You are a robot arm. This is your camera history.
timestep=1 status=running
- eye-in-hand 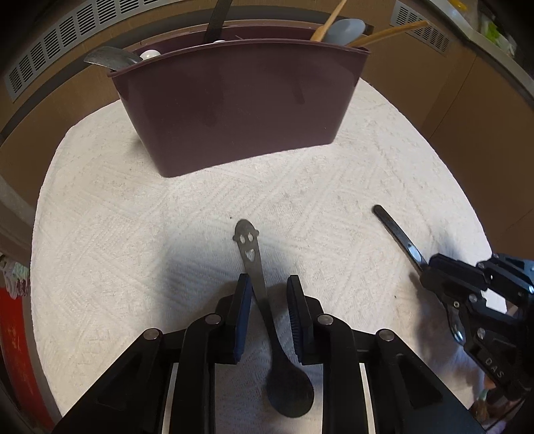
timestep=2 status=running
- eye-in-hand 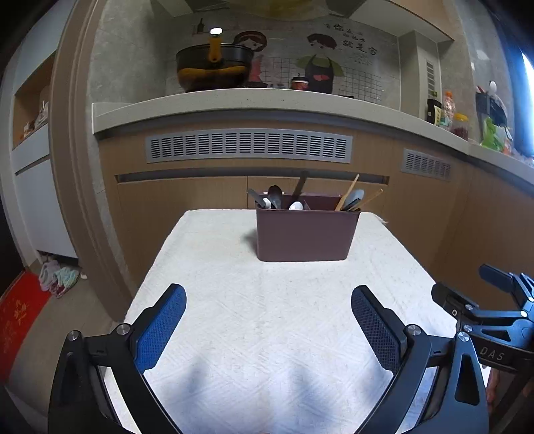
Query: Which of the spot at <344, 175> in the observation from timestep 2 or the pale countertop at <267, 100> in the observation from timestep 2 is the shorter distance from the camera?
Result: The pale countertop at <267, 100> in the observation from timestep 2, it seems.
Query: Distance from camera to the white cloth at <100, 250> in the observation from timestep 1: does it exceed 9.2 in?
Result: No
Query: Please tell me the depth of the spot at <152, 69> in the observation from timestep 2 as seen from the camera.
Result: Roughly 25.9 in from the viewpoint.
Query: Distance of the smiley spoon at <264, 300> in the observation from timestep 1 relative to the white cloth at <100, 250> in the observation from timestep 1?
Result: It's about 5.4 in.
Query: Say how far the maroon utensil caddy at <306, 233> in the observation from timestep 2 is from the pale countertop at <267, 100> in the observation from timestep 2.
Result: 13.4 in
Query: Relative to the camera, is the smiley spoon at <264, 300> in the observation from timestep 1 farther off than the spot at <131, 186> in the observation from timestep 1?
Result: No
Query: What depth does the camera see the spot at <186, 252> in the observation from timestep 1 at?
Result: 5.3 in.
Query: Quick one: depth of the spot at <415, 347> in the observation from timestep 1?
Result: The camera is 4.3 in from the spot at <415, 347> in the observation from timestep 1.
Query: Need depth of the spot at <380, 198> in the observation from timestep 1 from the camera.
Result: It's 6.5 in away.
